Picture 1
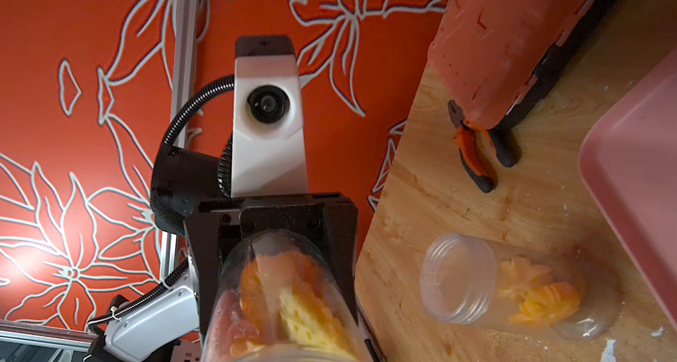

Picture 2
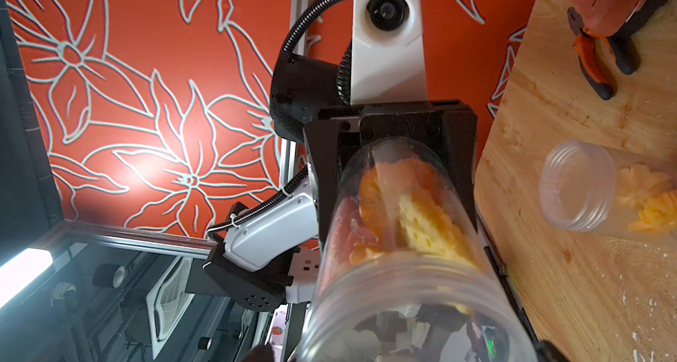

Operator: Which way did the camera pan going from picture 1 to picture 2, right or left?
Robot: left
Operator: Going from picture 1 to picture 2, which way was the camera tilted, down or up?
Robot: down
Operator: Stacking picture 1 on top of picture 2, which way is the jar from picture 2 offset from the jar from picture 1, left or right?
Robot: right
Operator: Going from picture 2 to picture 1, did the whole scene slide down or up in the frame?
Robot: down
